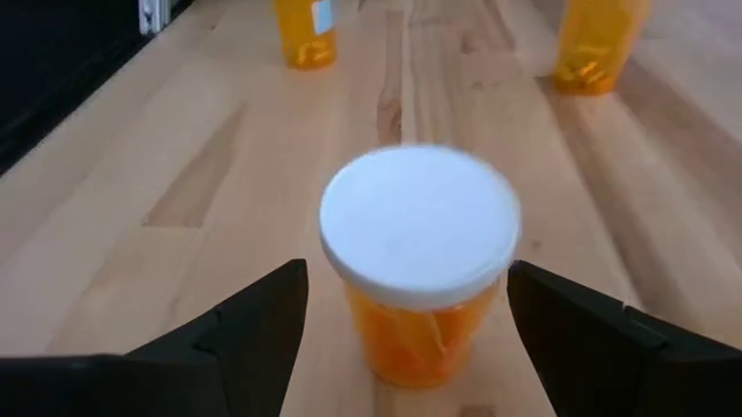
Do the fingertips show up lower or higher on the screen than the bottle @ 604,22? lower
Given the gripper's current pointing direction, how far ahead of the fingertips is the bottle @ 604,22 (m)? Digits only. 0.129
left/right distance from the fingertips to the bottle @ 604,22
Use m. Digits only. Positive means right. +0.112
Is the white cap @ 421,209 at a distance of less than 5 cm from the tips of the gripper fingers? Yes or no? yes
